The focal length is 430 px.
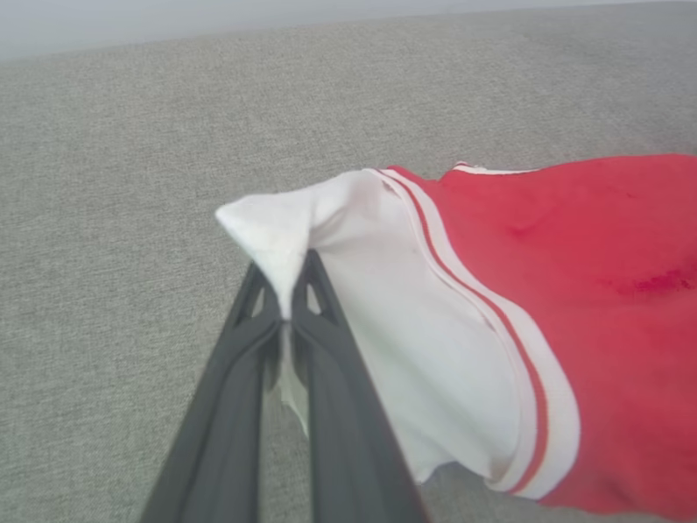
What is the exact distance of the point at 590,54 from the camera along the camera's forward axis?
14.24 inches

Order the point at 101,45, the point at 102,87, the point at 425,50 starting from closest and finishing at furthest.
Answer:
the point at 102,87, the point at 425,50, the point at 101,45

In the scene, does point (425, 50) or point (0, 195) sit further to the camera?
point (425, 50)

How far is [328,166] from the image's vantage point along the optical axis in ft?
0.824

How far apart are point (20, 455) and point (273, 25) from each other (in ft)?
1.664

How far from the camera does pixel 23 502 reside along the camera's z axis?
0.498 feet

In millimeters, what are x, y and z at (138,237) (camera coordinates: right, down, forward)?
(-108, -12, 211)

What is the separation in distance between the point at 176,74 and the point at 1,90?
124mm

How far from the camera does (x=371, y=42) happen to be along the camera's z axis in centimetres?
34.0

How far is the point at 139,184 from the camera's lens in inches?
9.00

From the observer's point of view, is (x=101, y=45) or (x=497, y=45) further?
(x=101, y=45)

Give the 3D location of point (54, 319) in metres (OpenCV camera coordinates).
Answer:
(-0.134, 0.027, 0.184)

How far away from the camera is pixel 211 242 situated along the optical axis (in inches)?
8.44

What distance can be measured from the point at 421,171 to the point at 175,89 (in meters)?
0.177

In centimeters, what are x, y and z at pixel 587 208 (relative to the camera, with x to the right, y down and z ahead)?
(12.1, -2.7, 22.8)

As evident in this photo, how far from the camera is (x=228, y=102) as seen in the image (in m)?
0.276

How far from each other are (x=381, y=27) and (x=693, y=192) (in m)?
0.259

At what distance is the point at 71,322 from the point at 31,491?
6.7 cm

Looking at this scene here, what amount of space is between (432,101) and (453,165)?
0.063 metres

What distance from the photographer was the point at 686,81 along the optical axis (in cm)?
35.7

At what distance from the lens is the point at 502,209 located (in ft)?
0.749

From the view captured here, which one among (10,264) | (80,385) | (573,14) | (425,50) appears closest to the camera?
(80,385)

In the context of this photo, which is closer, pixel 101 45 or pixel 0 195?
pixel 0 195
